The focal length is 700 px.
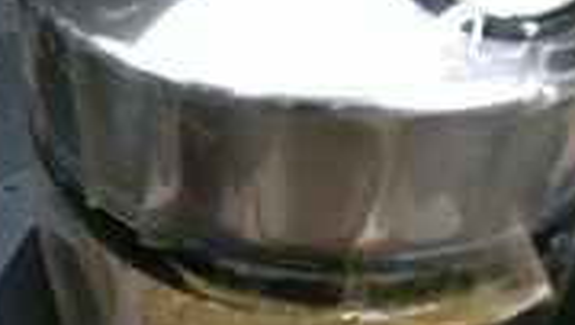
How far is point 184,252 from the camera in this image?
62 millimetres

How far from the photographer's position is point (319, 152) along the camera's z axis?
2.11 inches

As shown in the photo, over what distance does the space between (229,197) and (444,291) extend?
2.3 centimetres

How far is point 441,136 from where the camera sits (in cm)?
5.4

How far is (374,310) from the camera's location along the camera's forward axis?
2.53 inches

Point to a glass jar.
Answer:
(313, 259)

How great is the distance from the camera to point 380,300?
6.4 cm

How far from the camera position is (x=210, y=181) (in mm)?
56

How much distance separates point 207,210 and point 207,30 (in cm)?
1.5

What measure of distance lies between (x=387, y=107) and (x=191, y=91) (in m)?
0.01

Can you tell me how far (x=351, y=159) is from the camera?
5.4cm

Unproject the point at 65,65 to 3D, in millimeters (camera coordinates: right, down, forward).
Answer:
(-18, -8, 56)

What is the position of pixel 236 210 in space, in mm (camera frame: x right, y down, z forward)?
(-4, 4, 57)

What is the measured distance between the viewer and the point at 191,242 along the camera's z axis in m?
0.06
